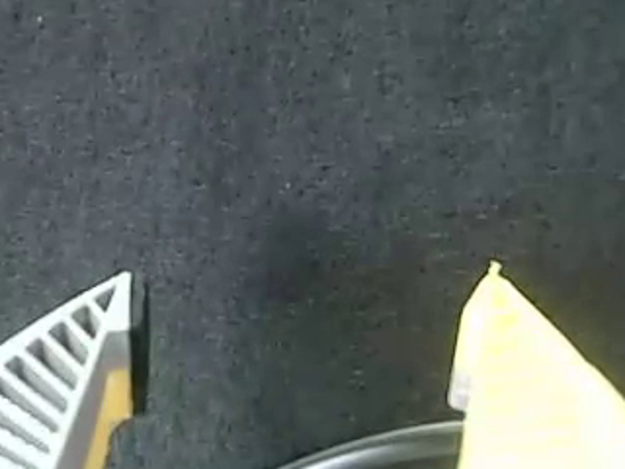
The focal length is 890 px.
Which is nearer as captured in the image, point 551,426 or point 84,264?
point 551,426

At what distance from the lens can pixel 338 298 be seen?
0.143 metres

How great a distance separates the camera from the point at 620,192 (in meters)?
0.136

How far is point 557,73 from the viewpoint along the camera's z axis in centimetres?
13.6

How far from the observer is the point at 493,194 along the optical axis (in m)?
0.138

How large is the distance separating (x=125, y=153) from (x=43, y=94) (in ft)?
0.060

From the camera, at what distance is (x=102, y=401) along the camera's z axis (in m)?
0.105

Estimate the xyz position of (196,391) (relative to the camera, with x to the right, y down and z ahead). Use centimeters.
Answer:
(-1.9, 2.6, 14.7)

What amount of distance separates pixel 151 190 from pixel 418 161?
0.043 metres

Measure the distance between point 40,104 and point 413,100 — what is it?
63 mm

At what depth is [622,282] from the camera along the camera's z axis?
0.137 meters

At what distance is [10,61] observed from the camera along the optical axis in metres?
0.148

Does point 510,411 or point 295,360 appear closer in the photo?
point 510,411

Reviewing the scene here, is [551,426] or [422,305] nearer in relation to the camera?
[551,426]

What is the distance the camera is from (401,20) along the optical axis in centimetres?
13.9

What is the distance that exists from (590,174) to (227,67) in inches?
2.24

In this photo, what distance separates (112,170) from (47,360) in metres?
0.049

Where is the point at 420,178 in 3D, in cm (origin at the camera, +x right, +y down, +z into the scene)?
(1.6, -0.9, 14.0)

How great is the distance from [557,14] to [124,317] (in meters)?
0.077

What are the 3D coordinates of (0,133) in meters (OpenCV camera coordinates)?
(-0.054, -0.017, 0.149)

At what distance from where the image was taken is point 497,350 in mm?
113
